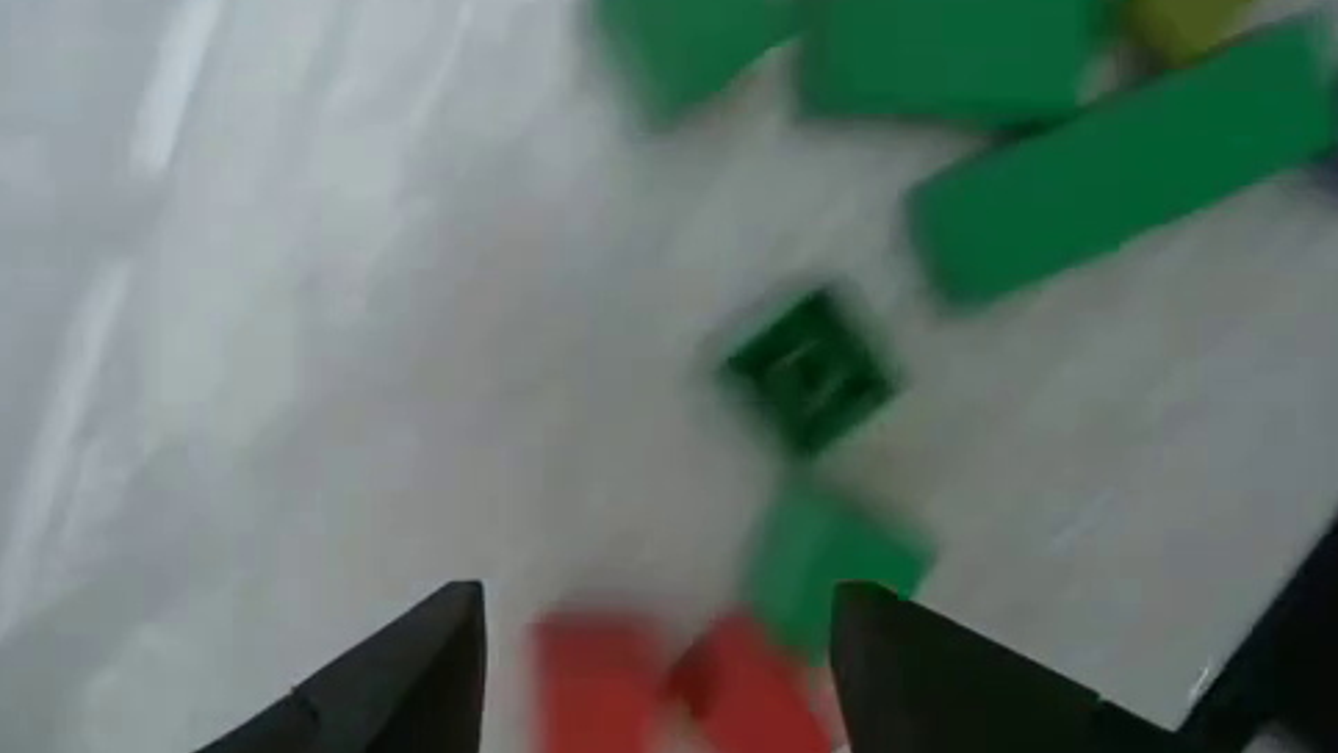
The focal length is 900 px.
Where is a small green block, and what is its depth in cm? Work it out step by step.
Position in the image: (804, 372)
Edges: (758, 417), (860, 332)
Apparent size = sqrt((860 - 758)^2 + (417 - 332)^2) = 133 px
Real size ≈ 3.1 cm
Depth = focal length * real size / apparent size = 900 * 3.1 / 133 = 21.0 cm
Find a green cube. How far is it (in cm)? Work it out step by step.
Position in the image: (693, 15)
Edges: (608, 41), (782, 41)
Apparent size = 782 - 608 = 174 px
Real size ≈ 3.3 cm
Depth = focal length * real size / apparent size = 900 * 3.3 / 174 = 17.1 cm
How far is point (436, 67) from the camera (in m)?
0.192
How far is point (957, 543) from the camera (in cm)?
23.7
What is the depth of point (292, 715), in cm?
7.1
